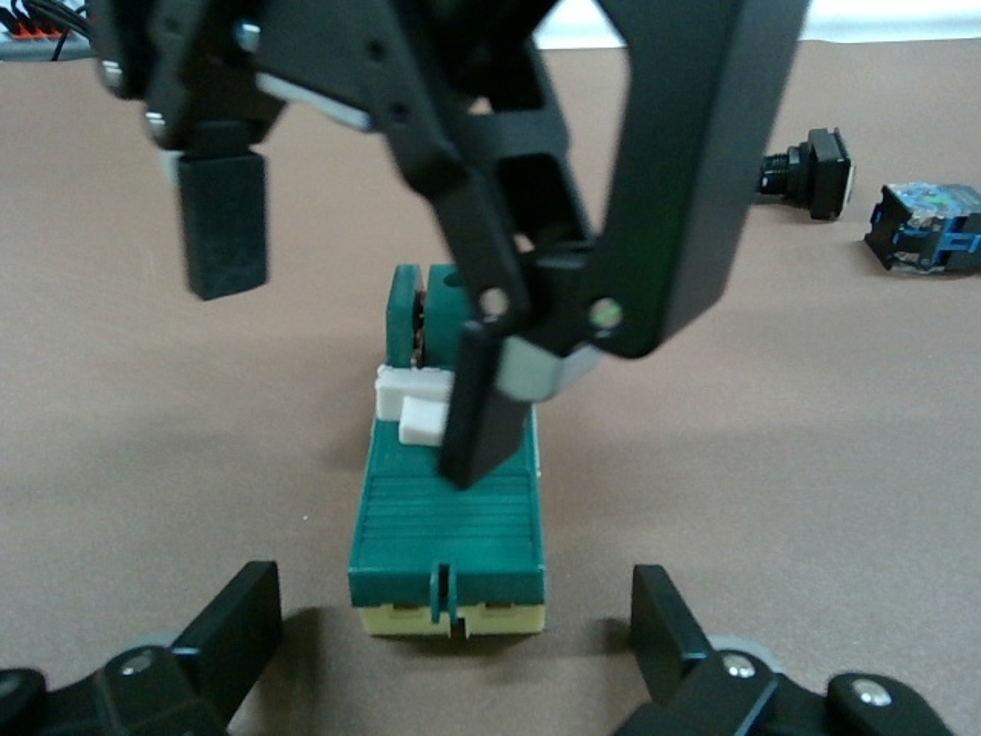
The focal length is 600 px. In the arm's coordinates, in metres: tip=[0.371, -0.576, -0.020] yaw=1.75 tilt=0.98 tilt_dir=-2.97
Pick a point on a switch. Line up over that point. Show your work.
Switch: at (448, 499)
Going straight down, the gripper lands at: (458, 599)
Error right in the image ≈ -0.001 m
Error up in the image ≈ 0.002 m
Image right, in the arm's axes = (cos(yaw), sin(yaw)) = (cos(1.75), sin(1.75)) = (-0.178, 0.984)
Image up, in the arm's axes = (-sin(yaw), cos(yaw)) = (-0.984, -0.178)
Move = error right · image right + error up · image up = -0.001 · (-0.178, 0.984) + 0.002 · (-0.984, -0.178) = (-0.002, -0.001) m
Goal = tip + move = (0.371, -0.576) + (-0.002, -0.001) = (0.369, -0.577) m
Length of the move = √((-0.002)² + (-0.001)²) = 0.002 m
Already lined up (within 0.02 m)? 0.002 < 0.02, so yes
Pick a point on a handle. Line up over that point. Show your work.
Handle: at (411, 402)
Going straight down, the gripper lands at: (458, 599)
Error right in the image ≈ -0.010 m
Error up in the image ≈ 0.019 m
Image right, in the arm's axes = (cos(yaw), sin(yaw)) = (cos(1.75), sin(1.75)) = (-0.178, 0.984)
Image up, in the arm's axes = (-sin(yaw), cos(yaw)) = (-0.984, -0.178)
Move = error right · image right + error up · image up = -0.010 · (-0.178, 0.984) + 0.019 · (-0.984, -0.178) = (-0.017, -0.013) m
Goal = tip + move = (0.371, -0.576) + (-0.017, -0.013) = (0.354, -0.589) m
Length of the move = √((-0.017)² + (-0.013)²) = 0.021 m
Already lined up (within 0.02 m)? 0.021 ≥ 0.02, so no
